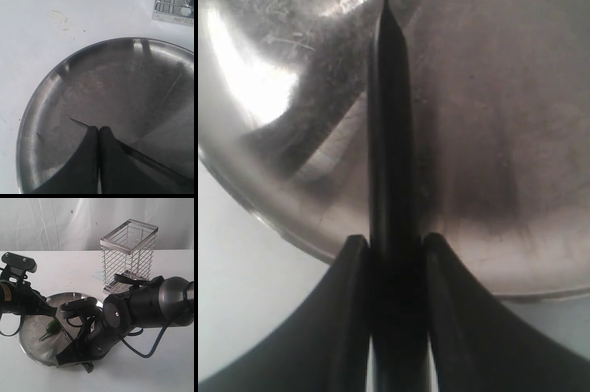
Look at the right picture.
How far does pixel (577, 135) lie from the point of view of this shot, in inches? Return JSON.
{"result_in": 4.4}

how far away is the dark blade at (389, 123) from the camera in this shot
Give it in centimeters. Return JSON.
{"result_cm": 10.5}

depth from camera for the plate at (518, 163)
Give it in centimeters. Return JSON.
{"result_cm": 11.6}

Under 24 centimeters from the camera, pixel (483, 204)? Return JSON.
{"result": true}

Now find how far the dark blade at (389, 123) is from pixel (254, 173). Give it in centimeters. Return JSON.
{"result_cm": 5.3}

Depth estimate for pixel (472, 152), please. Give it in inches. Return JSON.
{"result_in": 4.7}

